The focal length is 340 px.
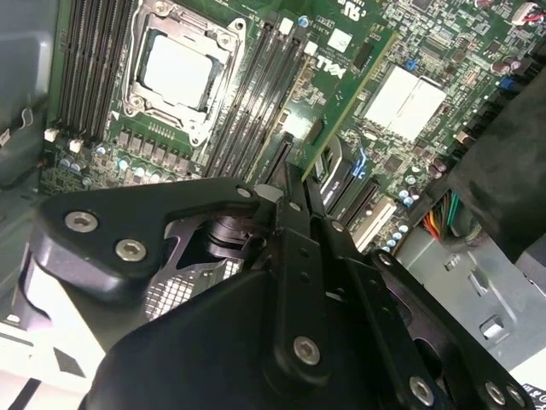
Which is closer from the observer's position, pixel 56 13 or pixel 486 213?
pixel 486 213

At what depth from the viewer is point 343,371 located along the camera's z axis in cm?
7.0

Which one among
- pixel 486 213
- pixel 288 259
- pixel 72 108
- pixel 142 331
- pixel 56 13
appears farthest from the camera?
pixel 72 108

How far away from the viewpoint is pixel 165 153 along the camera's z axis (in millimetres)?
284

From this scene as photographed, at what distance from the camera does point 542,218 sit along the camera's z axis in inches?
6.80

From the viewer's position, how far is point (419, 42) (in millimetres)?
230

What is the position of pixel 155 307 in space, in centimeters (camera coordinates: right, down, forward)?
(-9.5, 8.5, 27.5)

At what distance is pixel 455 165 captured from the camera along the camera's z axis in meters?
0.27

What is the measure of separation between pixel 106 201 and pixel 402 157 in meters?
0.25

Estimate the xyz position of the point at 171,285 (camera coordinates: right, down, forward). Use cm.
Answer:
(-8.9, 7.3, 29.7)

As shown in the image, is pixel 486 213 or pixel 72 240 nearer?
pixel 72 240

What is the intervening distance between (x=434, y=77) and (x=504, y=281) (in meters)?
0.14

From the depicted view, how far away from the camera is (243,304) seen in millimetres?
76

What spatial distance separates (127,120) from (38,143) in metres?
0.08

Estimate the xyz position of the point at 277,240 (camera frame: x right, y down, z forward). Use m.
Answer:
(0.002, 0.011, 0.100)

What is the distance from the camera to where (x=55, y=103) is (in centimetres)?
26.7

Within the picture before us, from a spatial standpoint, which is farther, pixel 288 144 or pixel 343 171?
pixel 288 144

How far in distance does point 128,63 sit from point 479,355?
0.27 metres

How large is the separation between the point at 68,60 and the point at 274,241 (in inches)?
9.47

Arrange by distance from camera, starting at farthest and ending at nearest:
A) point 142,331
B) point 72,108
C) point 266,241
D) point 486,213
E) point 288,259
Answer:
1. point 72,108
2. point 486,213
3. point 266,241
4. point 288,259
5. point 142,331

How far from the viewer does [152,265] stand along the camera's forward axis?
71 millimetres

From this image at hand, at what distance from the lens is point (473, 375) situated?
0.266ft

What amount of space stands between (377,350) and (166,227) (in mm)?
57
